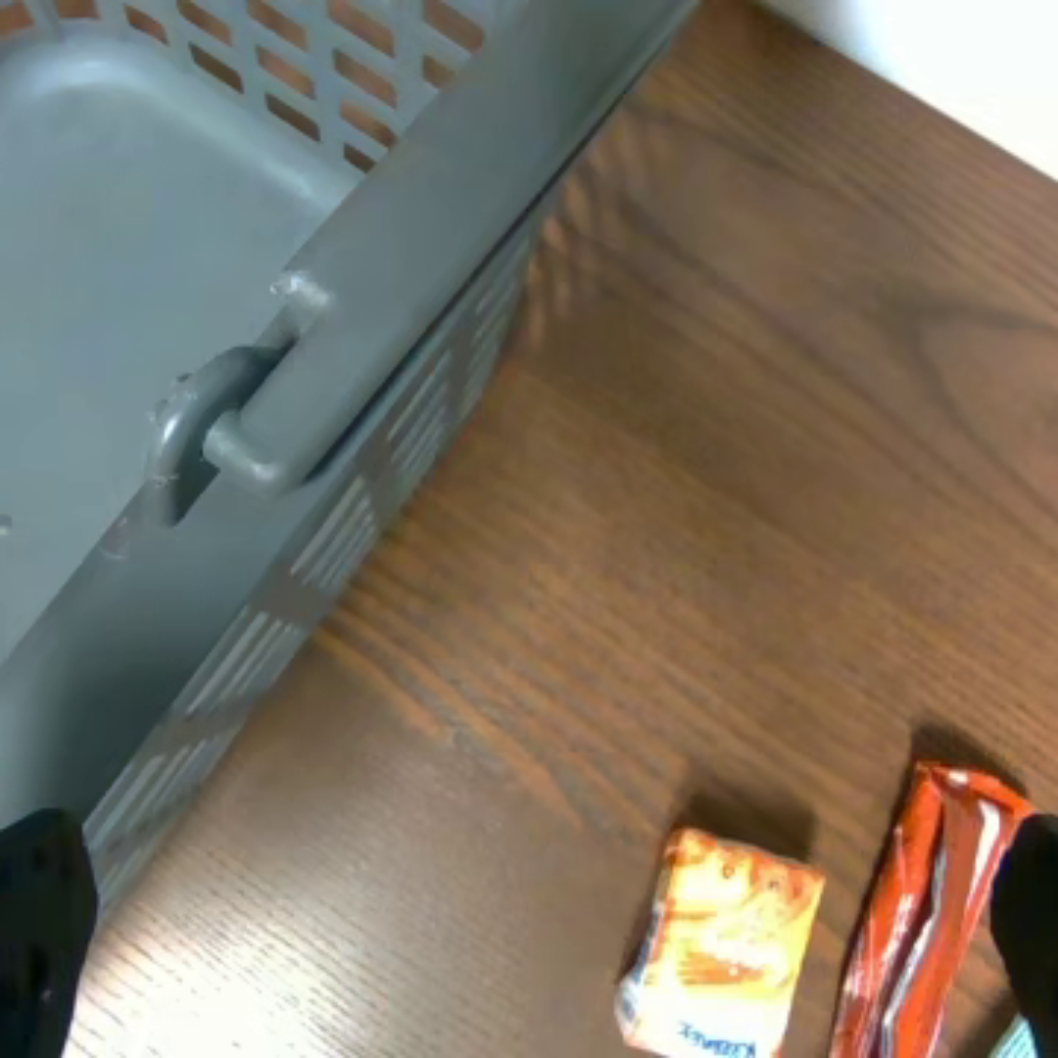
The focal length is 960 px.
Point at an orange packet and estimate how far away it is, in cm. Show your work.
Pixel: (709, 985)
Edges: (648, 934), (794, 977)
Apparent span = √((794 − 648)² + (977 − 934)²) = 152 px
Actual span ≈ 5.2 cm
Distance = focal length × actual span / apparent span = 960 × 5.2 / 152 = 32.8 cm
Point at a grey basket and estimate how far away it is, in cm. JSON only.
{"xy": [54, 265], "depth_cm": 34.1}
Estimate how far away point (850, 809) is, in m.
0.366
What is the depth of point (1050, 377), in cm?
40.6
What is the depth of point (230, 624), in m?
0.149
